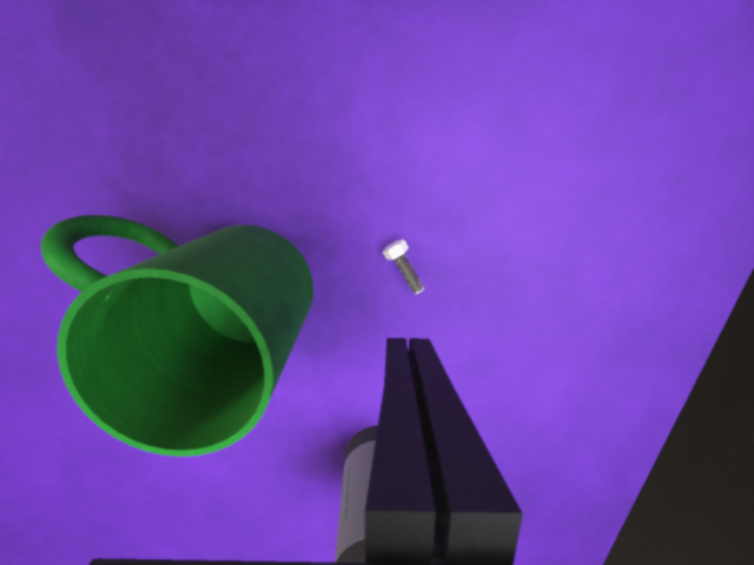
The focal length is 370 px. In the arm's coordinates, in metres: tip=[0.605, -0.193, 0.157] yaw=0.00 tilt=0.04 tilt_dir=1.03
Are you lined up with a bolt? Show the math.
Bolt: pixel (403, 264)
Going straight down, the gripper lands at: (394, 280)
Error right in the image: about 0.004 m
Error up in the image: about 0.012 m
Image right, in the arm's axes = (cos(yaw), sin(yaw)) = (cos(0.00), sin(0.00)) = (1.000, 0.000)
Image up, in the arm's axes = (-sin(yaw), cos(yaw)) = (0.000, 1.000)
Move = error right * image right + error up * image up = 0.004 * (1.000, 0.000) + 0.012 * (0.000, 1.000) = (0.004, 0.012) m
Target = tip + move = (0.605, -0.193) + (0.004, 0.012) = (0.609, -0.181) m
Length of the move = sqrt(0.004^2 + 0.012^2) = 0.013 m
Lined up (within 0.02 m)? 0.013 < 0.02, so yes
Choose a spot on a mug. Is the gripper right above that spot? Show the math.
Mug: pixel (178, 334)
Going straight down, the gripper lands at: (394, 280)
Error right in the image: about -0.121 m
Error up in the image: about -0.022 m
Image right, in the arm's axes = (cos(yaw), sin(yaw)) = (cos(0.00), sin(0.00)) = (1.000, 0.000)
Image up, in the arm's axes = (-sin(yaw), cos(yaw)) = (0.000, 1.000)
Move = error right * image right + error up * image up = -0.121 * (1.000, 0.000) + (-0.022) * (0.000, 1.000) = (-0.121, -0.022) m
Target = tip + move = (0.605, -0.193) + (-0.121, -0.022) = (0.484, -0.215) m
Length of the move = sqrt((-0.121)^2 + (-0.022)^2) = 0.123 m
Lined up (within 0.02 m)? 0.123 >= 0.02, so no
